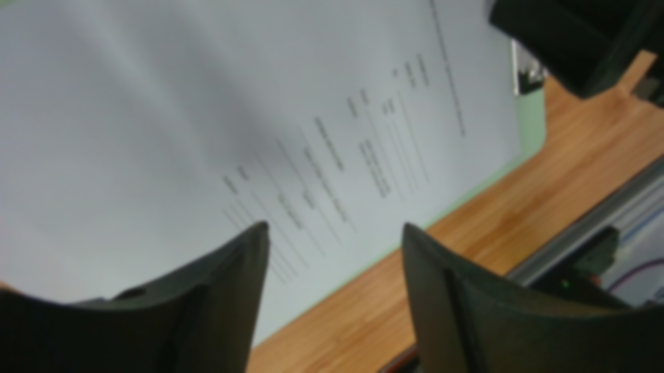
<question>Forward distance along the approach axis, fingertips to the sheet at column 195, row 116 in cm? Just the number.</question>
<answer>4.3</answer>
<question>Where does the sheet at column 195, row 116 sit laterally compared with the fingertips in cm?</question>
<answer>left 6.5</answer>
